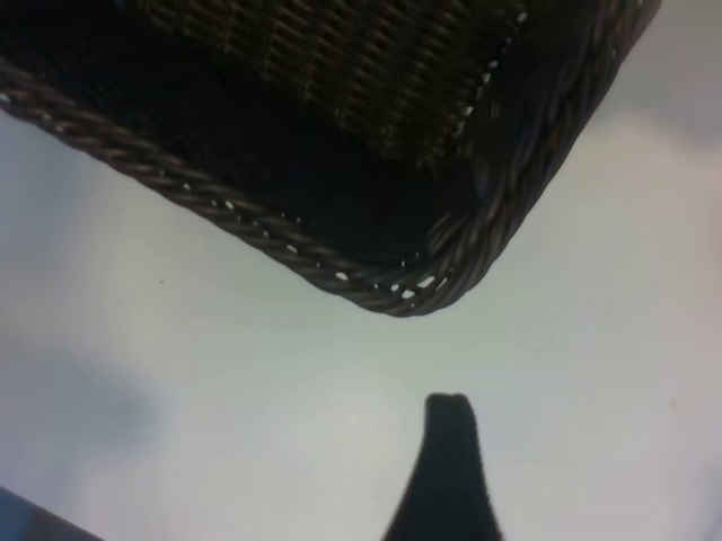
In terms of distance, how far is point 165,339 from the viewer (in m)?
0.378

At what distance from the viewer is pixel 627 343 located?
0.342 m

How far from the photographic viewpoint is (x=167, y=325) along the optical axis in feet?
1.241

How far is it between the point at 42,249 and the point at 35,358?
0.073 metres

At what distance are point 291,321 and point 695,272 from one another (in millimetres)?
241

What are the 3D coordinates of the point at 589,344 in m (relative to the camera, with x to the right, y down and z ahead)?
(0.133, 0.051, 0.345)

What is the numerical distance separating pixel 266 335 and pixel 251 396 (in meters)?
0.041

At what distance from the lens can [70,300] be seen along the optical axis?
15.21 inches

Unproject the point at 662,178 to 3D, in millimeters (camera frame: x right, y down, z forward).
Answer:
(172, -46, 336)

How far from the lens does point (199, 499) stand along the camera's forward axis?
0.377 m

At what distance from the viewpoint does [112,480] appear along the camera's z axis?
0.384m

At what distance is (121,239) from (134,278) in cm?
2.7

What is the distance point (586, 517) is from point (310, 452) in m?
0.169

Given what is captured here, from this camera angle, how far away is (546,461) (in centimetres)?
34.9

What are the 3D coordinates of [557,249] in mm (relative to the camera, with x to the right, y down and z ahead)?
(115, -5, 346)

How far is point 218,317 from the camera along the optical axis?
37.4 centimetres

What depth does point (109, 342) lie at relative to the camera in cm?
38.3

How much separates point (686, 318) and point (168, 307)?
0.316m
